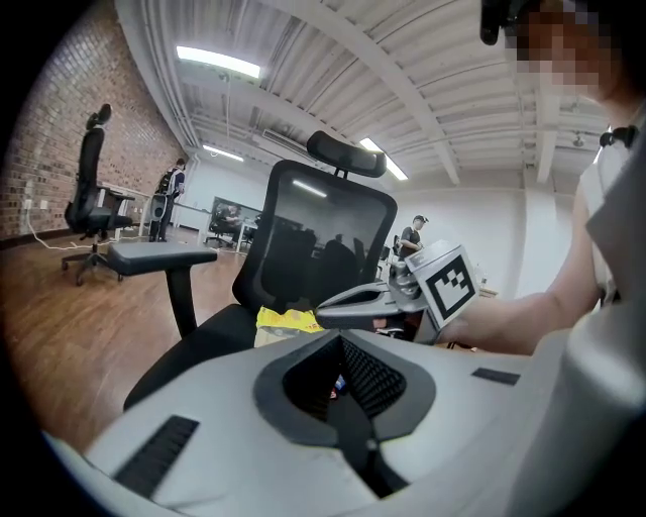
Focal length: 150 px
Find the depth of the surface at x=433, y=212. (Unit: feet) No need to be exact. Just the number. 10
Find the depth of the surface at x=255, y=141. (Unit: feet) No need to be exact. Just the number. 10
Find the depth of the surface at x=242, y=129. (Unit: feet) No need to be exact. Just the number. 9
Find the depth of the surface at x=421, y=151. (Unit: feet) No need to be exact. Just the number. 8
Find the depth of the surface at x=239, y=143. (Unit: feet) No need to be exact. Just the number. 11
